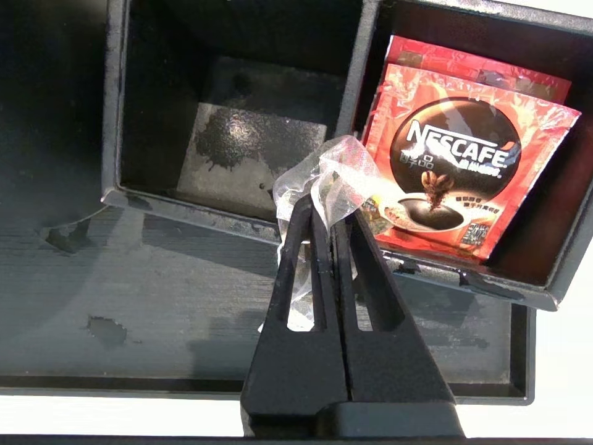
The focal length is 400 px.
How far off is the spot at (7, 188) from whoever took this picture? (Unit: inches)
Roughly 5.7 inches from the viewpoint.

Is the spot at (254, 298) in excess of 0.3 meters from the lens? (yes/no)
no

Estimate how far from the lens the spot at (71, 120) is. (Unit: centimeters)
Somewhere near 15.2 centimeters.

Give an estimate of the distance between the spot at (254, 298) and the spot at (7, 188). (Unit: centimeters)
Roughly 11.7 centimeters.

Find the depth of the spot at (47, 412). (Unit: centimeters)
Somewhere near 22.0 centimeters.

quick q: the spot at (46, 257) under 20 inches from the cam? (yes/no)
yes

